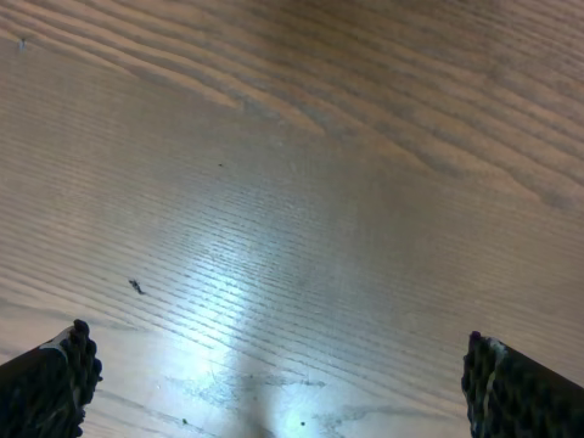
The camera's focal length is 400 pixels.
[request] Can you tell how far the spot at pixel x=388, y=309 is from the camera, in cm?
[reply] About 30.0 centimeters.
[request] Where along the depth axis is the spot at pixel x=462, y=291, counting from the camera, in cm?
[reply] About 29.7 centimeters.
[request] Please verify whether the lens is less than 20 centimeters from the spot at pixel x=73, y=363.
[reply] Yes.
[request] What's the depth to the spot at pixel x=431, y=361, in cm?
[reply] About 30.8 centimeters.
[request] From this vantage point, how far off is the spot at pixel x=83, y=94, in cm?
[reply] About 27.0 centimeters.
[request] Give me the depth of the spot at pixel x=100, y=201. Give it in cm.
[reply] About 28.5 centimeters.
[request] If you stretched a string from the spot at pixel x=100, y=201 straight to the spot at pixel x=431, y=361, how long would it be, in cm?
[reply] About 27.8 centimeters.
